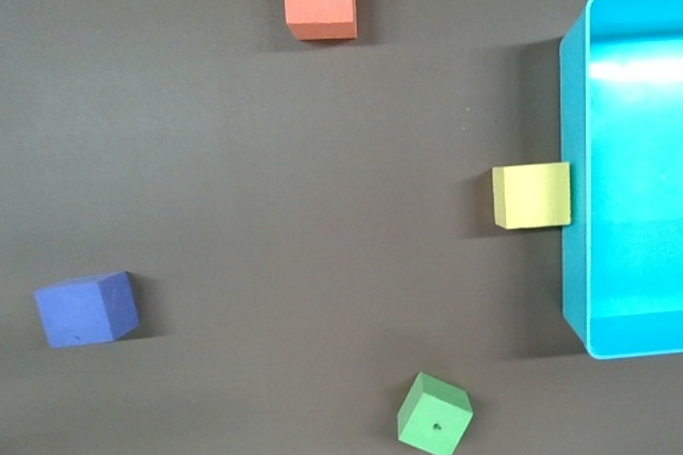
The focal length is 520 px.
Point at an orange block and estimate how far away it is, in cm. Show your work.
Pixel: (318, 0)
Endpoints: (285, 7), (354, 7)
Apparent span = 354 - 285 = 69 px
Actual span ~ 6.0 cm
Distance from the camera = focal length * actual span / apparent span = 520 * 6.0 / 69 = 45.2 cm
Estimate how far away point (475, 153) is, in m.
0.539
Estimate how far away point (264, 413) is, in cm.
59.3
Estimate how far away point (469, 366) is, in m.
0.594
